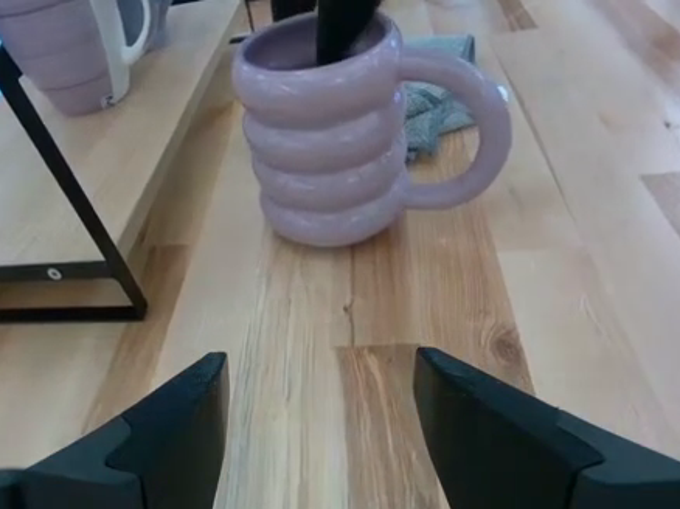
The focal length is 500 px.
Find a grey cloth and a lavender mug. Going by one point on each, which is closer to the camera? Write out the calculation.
Grey cloth: at (438, 115), depth ~ 35.2 cm
Lavender mug: at (323, 121), depth ~ 23.9 cm
Comparison: 23.9 < 35.2
Answer: lavender mug
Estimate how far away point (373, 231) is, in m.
0.281
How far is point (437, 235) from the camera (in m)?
0.287
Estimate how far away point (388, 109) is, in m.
0.244
